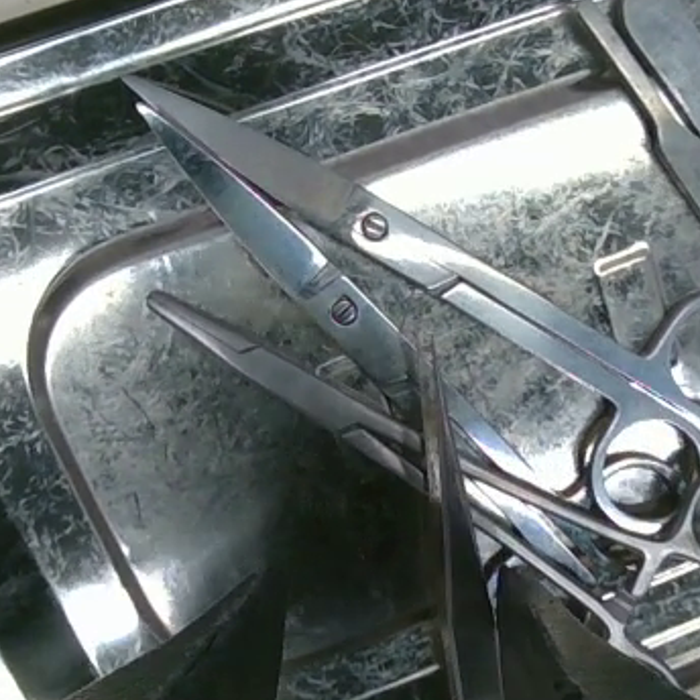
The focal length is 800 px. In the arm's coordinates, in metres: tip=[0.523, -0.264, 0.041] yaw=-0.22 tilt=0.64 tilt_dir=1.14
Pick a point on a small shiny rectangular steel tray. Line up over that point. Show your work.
Small shiny rectangular steel tray: pixel (23, 456)
Where the gripper would land: (383, 543)
Gap right in the image: about -0.068 m
Gap up in the image: about 0.021 m
Image right, in the arm's axes = (cos(yaw), sin(yaw)) = (cos(-0.22), sin(-0.22)) = (0.976, -0.218)
Image up, in the arm's axes = (-sin(yaw), cos(yaw)) = (0.218, 0.976)
Move = gap right * image right + gap up * image up = -0.068 * (0.976, -0.218) + 0.021 * (0.218, 0.976) = (-0.062, 0.035) m
Goal = tip + move = (0.523, -0.264) + (-0.062, 0.035) = (0.461, -0.229) m
Distance to move = sqrt((-0.062)^2 + 0.035^2) = 0.071 m
Lined up already (within 0.02 m)? 0.071 >= 0.02, so no
